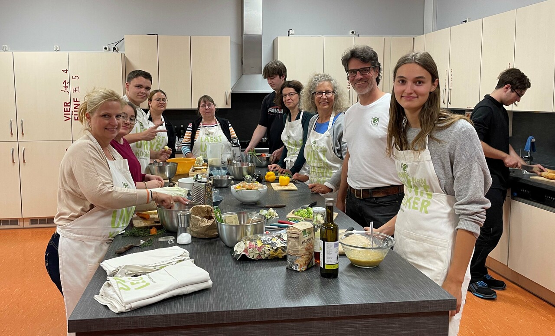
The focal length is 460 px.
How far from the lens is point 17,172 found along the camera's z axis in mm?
5371

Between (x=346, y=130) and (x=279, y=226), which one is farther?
(x=346, y=130)

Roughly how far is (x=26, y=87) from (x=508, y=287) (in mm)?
5393

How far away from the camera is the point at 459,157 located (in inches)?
63.3

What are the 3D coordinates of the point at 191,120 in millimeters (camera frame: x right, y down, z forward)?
(-1152, -642, 6137)

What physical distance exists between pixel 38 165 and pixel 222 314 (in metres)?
4.93

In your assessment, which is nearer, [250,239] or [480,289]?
[250,239]

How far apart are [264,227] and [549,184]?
2.46 m

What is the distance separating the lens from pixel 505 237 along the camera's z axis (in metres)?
3.79

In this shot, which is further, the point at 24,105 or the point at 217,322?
the point at 24,105

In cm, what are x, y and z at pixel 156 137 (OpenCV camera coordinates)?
(-112, -28, 422)

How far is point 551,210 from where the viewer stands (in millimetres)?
3320

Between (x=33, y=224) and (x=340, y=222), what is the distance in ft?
15.7

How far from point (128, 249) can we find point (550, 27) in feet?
11.5

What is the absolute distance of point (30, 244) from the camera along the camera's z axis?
193 inches

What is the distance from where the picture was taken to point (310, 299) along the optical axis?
4.42 ft

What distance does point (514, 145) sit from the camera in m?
4.56

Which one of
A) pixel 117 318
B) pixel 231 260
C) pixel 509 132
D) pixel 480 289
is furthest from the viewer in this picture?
pixel 509 132

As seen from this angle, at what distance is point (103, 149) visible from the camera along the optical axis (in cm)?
213

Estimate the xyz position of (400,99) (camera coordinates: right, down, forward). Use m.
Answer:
(0.47, -0.26, 1.74)

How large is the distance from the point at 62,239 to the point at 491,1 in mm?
4906

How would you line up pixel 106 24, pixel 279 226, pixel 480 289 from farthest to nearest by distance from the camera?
pixel 106 24
pixel 480 289
pixel 279 226

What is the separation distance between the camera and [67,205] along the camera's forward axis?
6.61ft
